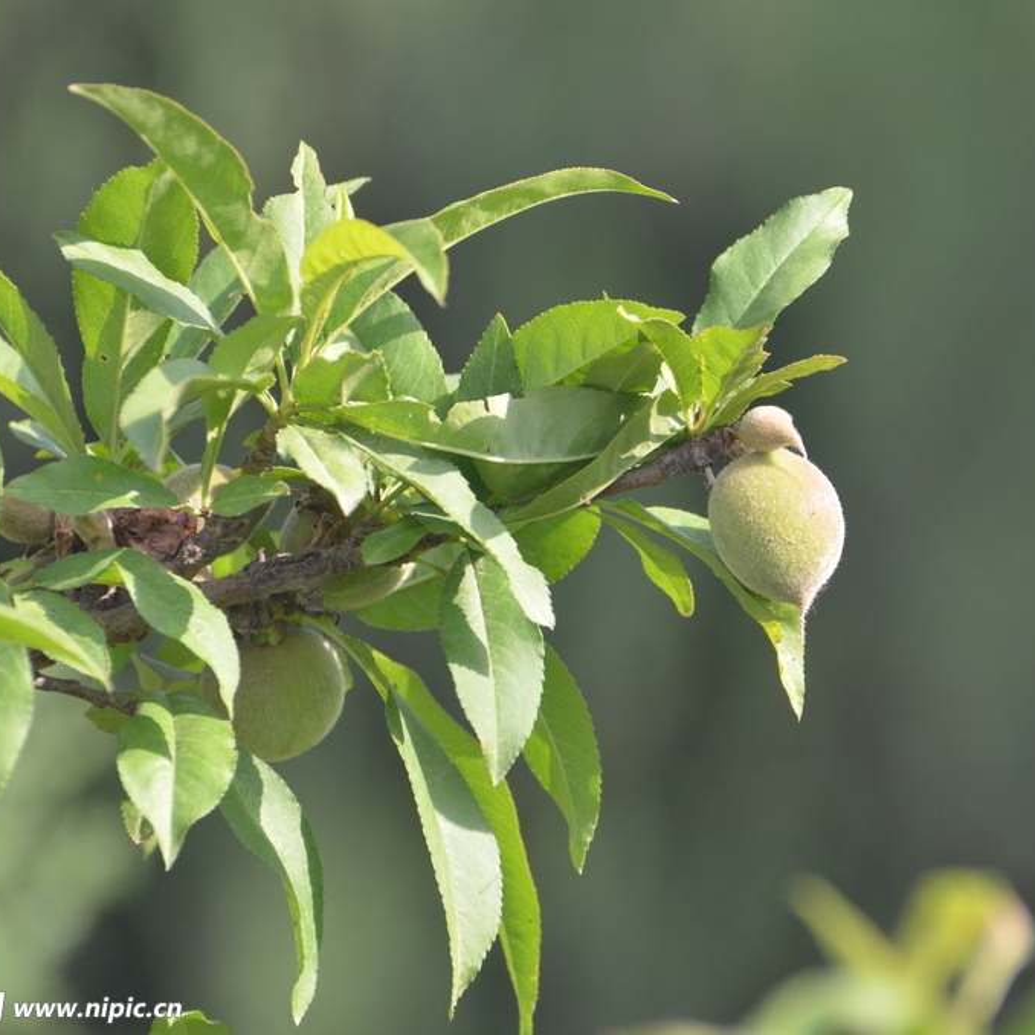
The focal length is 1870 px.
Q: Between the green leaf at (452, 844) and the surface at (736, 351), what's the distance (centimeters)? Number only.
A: 10.7
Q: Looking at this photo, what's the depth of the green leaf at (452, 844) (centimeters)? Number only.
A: 35.2
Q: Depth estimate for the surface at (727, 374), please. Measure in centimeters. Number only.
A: 34.8
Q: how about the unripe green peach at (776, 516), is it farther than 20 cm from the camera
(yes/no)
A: Yes.
